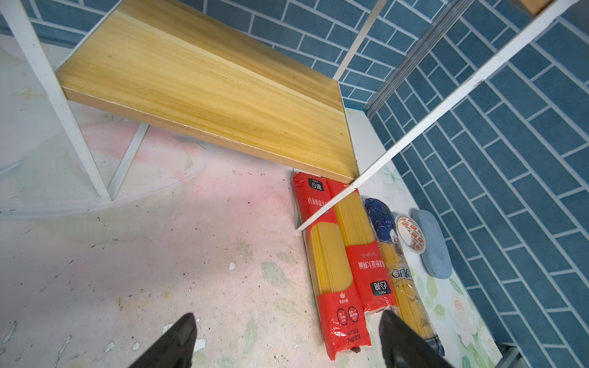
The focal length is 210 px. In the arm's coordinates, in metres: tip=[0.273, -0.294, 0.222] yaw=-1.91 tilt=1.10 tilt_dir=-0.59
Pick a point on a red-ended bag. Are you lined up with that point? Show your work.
Red-ended bag: at (342, 318)
Where the gripper would land if it went straight down: (212, 331)
Error right in the picture: about 0.174 m
Error up in the picture: about 0.014 m
Picture right, in the arm's axes = (cos(yaw), sin(yaw)) = (cos(-1.91), sin(-1.91)) = (-0.333, -0.943)
Picture up, in the arm's axes = (-sin(yaw), cos(yaw)) = (0.943, -0.333)
Move = error right * picture right + error up * picture up = 0.174 * (-0.333, -0.943) + 0.014 * (0.943, -0.333) = (-0.045, -0.169) m
New position = tip + move = (0.273, -0.294) + (-0.045, -0.169) = (0.228, -0.463) m
Length of the move = sqrt((-0.045)^2 + (-0.169)^2) = 0.175 m
Lined up (within 0.02 m)? 0.175 >= 0.02, so no
